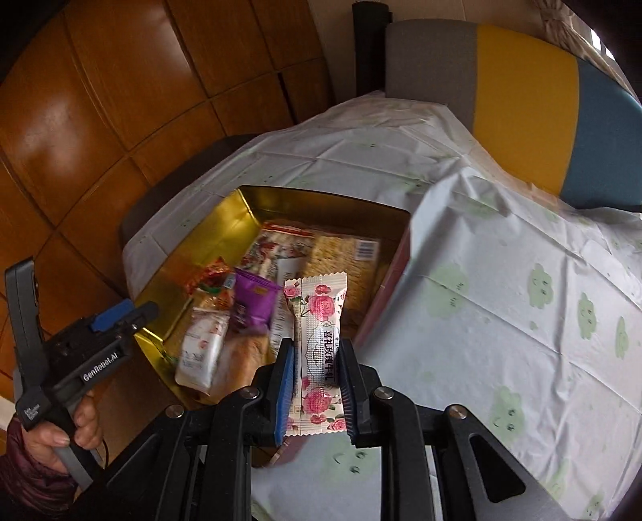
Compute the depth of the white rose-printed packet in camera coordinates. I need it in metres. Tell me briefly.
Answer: Seen from the camera, the white rose-printed packet lies at a depth of 0.118 m.
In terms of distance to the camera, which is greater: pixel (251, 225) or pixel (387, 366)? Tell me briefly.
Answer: Of pixel (251, 225) and pixel (387, 366), the more remote from the camera is pixel (251, 225).
